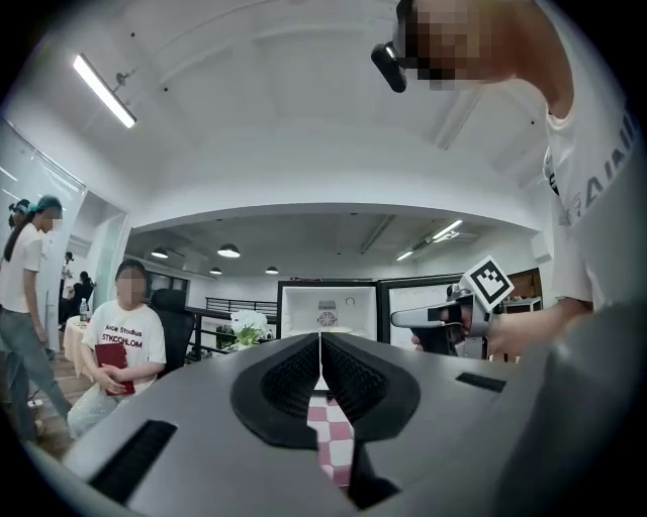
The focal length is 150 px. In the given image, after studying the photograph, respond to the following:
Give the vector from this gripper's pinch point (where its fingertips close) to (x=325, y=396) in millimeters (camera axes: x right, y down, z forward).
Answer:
(9, 498, 384)

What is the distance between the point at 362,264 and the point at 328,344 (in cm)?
521.0

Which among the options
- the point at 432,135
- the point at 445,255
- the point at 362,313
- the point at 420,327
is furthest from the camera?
the point at 445,255

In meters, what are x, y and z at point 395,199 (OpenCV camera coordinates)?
(0.838, -0.679, 1.549)

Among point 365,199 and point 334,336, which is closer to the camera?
point 334,336

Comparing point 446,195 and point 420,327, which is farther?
point 446,195

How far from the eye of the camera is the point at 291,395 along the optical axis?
7.0cm

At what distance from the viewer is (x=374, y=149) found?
1.773 metres

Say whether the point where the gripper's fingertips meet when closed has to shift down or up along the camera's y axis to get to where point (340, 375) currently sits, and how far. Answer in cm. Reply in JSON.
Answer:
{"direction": "down", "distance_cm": 2.1}

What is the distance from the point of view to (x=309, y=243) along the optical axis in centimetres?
456.8

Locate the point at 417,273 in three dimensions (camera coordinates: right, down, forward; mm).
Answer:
(3447, 482, 4955)

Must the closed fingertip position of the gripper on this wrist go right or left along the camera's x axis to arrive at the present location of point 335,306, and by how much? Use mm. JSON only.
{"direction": "right", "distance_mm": 66}

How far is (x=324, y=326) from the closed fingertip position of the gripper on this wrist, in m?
0.695

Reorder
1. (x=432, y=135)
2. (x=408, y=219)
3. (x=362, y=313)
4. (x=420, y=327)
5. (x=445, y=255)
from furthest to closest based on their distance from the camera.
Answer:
(x=445, y=255), (x=408, y=219), (x=432, y=135), (x=362, y=313), (x=420, y=327)

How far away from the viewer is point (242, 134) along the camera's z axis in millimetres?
1946

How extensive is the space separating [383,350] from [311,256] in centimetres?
508.7

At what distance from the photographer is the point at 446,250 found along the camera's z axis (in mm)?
4336

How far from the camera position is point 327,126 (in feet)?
6.208

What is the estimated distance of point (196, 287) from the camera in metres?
4.857

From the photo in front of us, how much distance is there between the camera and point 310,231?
3.957 m

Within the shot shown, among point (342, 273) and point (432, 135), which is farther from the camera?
point (342, 273)

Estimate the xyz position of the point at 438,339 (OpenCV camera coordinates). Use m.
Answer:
(0.167, 0.114, 0.171)

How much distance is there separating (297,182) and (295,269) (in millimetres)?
3765

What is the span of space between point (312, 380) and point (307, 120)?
297.4 centimetres

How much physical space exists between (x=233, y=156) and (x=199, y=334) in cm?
240.6

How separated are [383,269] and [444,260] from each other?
211.4 centimetres

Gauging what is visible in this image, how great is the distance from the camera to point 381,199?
1545 millimetres
